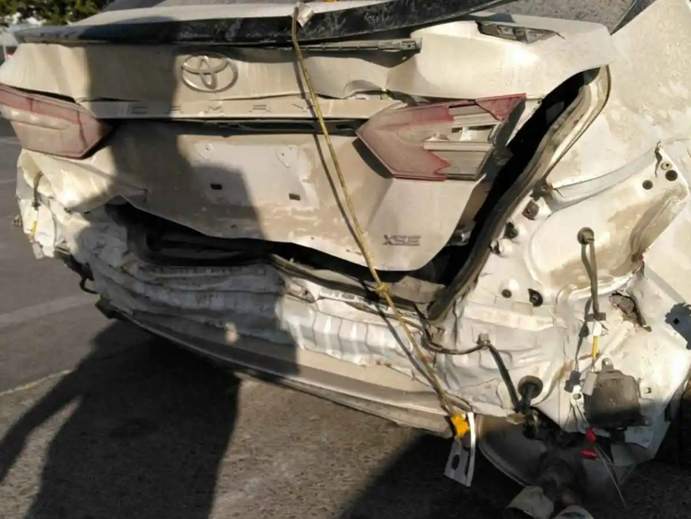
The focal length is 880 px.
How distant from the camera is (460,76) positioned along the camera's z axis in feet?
7.27

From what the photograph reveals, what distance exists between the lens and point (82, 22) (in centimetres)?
324

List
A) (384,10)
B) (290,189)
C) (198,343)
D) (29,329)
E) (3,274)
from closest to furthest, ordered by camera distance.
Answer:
(384,10) < (290,189) < (198,343) < (29,329) < (3,274)

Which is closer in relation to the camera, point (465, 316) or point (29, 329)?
point (465, 316)

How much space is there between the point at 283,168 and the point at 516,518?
47.1 inches

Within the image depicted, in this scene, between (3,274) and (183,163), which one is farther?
(3,274)

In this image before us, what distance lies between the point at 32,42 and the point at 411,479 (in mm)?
1985

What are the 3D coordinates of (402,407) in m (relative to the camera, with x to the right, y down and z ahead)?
(0.17, 0.44, 2.63)

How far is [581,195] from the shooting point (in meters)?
2.28

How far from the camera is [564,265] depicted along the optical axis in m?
2.30

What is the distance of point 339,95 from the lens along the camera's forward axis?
7.80 ft

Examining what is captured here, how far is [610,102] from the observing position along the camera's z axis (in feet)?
7.89

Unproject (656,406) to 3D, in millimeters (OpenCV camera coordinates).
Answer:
(852, 402, 2407)

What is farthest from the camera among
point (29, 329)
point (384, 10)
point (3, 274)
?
point (3, 274)

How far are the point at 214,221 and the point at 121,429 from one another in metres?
1.12

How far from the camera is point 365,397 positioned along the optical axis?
8.79 ft

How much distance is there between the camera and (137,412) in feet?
11.9

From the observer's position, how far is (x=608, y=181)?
7.51ft

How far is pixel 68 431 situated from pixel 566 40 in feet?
7.79

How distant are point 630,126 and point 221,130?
1.20 meters

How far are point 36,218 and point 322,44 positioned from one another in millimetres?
1605

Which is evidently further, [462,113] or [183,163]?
[183,163]

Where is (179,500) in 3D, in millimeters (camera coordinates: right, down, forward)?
(-543, 787, 2965)
